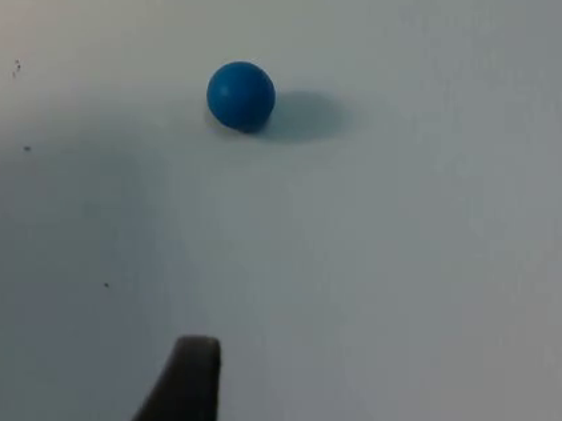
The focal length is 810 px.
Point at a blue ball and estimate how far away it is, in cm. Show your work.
Location: (241, 93)
Edges: (208, 83), (274, 108)
Span in the image = √((274 - 208)² + (108 - 83)²) = 71 px
Physical span ≈ 4.4 cm
Depth = focal length · physical span / span in the image = 810 · 4.4 / 71 = 50.2 cm
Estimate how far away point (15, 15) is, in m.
0.613
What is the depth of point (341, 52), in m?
0.568
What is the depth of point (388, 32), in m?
0.579
